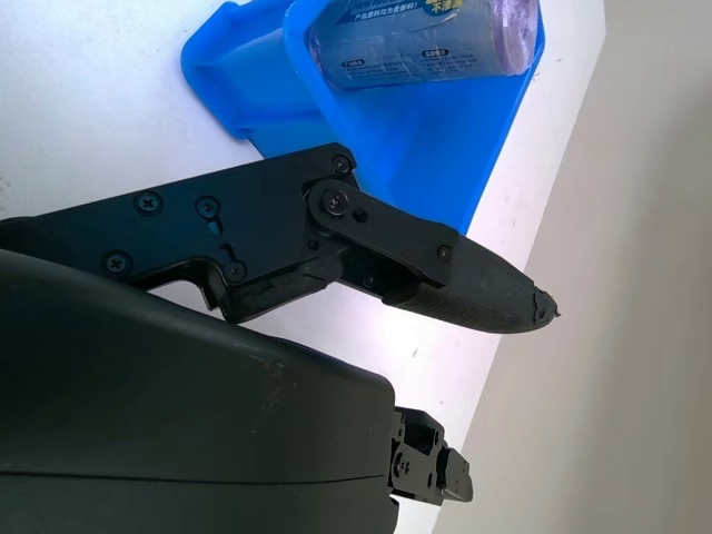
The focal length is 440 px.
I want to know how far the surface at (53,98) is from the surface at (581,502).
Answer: 68.4 cm
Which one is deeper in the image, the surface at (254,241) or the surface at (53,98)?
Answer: The surface at (53,98)
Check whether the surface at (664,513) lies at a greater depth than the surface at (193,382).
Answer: Yes
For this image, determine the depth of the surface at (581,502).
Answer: 57.2 cm
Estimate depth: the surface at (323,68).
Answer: 25.4 cm
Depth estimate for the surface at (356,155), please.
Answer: 18.7 cm
